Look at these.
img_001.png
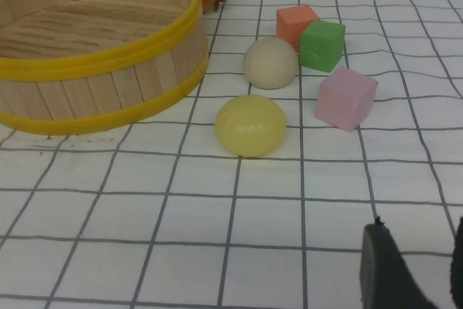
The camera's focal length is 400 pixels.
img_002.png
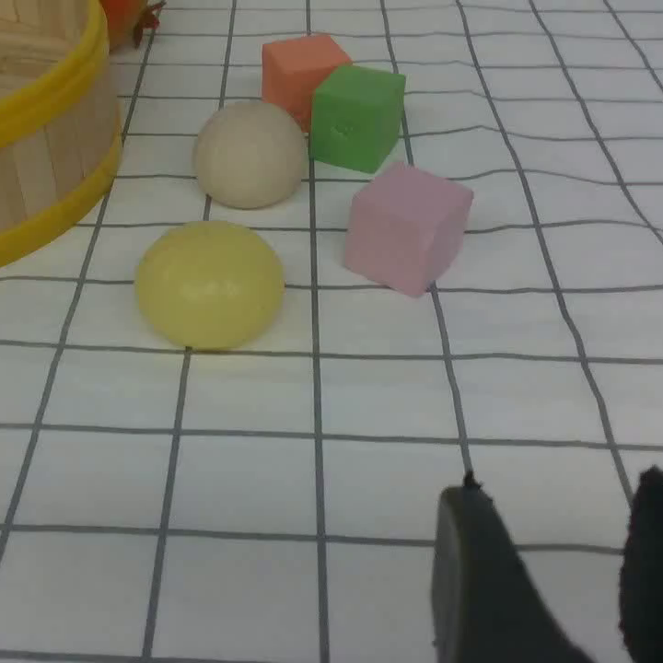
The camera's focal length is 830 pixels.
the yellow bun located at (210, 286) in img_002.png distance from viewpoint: 28.7 centimetres
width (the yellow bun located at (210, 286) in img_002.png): 5.4 centimetres
